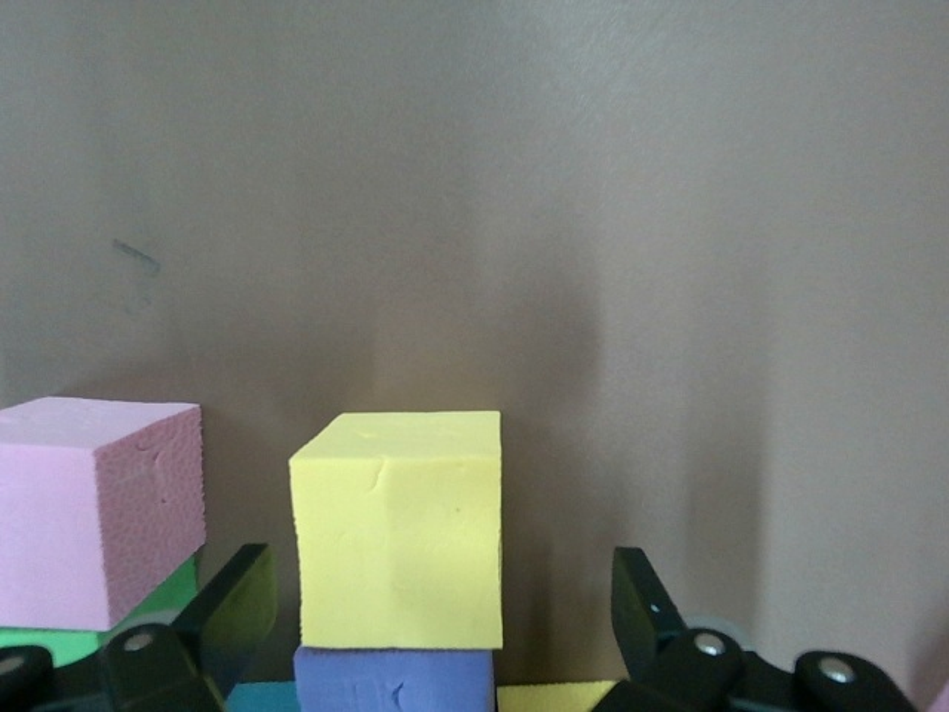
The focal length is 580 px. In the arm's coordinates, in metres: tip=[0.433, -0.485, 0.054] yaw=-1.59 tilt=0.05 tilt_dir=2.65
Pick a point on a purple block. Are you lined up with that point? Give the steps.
Purple block: at (337, 681)
Going straight down, the gripper lands at: (443, 575)
Error right in the image ~ -0.033 m
Error up in the image ~ -0.034 m
Image right, in the arm's axes = (cos(yaw), sin(yaw)) = (cos(-1.59), sin(-1.59)) = (-0.019, -1.000)
Image up, in the arm's axes = (-sin(yaw), cos(yaw)) = (1.000, -0.019)
Move = error right * image right + error up * image up = -0.033 * (-0.019, -1.000) + (-0.034) * (1.000, -0.019) = (-0.033, 0.034) m
Goal = tip + move = (0.433, -0.485) + (-0.033, 0.034) = (0.400, -0.451) m
Length of the move = sqrt((-0.033)**2 + 0.034**2) = 0.047 m
Lined up (within 0.02 m)? 0.047 >= 0.02, so no
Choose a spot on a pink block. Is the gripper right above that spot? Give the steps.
Pink block: at (100, 475)
Going straight down, the gripper lands at: (443, 575)
Error right in the image ~ -0.104 m
Error up in the image ~ 0.029 m
Image right, in the arm's axes = (cos(yaw), sin(yaw)) = (cos(-1.59), sin(-1.59)) = (-0.019, -1.000)
Image up, in the arm's axes = (-sin(yaw), cos(yaw)) = (1.000, -0.019)
Move = error right * image right + error up * image up = -0.104 * (-0.019, -1.000) + 0.029 * (1.000, -0.019) = (0.031, 0.103) m
Goal = tip + move = (0.433, -0.485) + (0.031, 0.103) = (0.464, -0.382) m
Length of the move = sqrt(0.031**2 + 0.103**2) = 0.108 m
Lined up (within 0.02 m)? 0.108 >= 0.02, so no
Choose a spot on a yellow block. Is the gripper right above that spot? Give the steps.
Yellow block: at (396, 490)
Going straight down, the gripper lands at: (443, 575)
Error right in the image ~ -0.013 m
Error up in the image ~ 0.027 m
Image right, in the arm's axes = (cos(yaw), sin(yaw)) = (cos(-1.59), sin(-1.59)) = (-0.019, -1.000)
Image up, in the arm's axes = (-sin(yaw), cos(yaw)) = (1.000, -0.019)
Move = error right * image right + error up * image up = -0.013 * (-0.019, -1.000) + 0.027 * (1.000, -0.019) = (0.027, 0.012) m
Goal = tip + move = (0.433, -0.485) + (0.027, 0.012) = (0.460, -0.473) m
Length of the move = sqrt(0.027**2 + 0.012**2) = 0.030 m
Lined up (within 0.02 m)? 0.030 >= 0.02, so no
